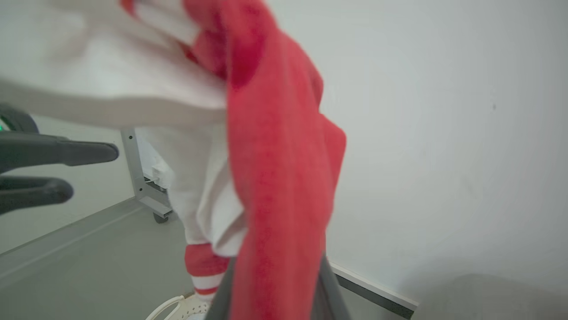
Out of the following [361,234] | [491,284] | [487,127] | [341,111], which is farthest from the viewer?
[361,234]

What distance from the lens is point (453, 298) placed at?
0.366 metres

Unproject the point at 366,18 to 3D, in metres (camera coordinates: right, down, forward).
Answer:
(0.174, -0.328, 0.428)

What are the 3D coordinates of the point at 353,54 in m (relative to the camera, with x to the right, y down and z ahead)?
(0.158, -0.271, 0.464)

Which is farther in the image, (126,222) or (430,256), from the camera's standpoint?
(126,222)

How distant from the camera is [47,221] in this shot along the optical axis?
0.666 metres

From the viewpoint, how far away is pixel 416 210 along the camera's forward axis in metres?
0.510

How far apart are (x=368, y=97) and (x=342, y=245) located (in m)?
0.431

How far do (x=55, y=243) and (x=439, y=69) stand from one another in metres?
1.218

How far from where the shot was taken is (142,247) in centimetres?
77.3

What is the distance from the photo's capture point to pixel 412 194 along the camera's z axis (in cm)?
50.2

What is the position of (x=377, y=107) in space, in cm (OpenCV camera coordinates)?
(21.5, -15.7, 47.7)

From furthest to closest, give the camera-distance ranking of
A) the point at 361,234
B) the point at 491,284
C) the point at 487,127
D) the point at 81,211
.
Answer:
the point at 81,211 → the point at 361,234 → the point at 487,127 → the point at 491,284

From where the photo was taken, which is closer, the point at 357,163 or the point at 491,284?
the point at 491,284

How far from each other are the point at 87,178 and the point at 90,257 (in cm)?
27.2

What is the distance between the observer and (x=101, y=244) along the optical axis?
0.766 metres

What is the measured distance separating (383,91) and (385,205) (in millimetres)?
274

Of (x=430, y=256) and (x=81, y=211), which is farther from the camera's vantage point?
(x=81, y=211)

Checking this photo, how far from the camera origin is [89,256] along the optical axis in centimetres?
71.6

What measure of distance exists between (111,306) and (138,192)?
1.478 ft

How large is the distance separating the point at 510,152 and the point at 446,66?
202mm

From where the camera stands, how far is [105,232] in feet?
2.675

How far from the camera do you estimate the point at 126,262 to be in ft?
2.326
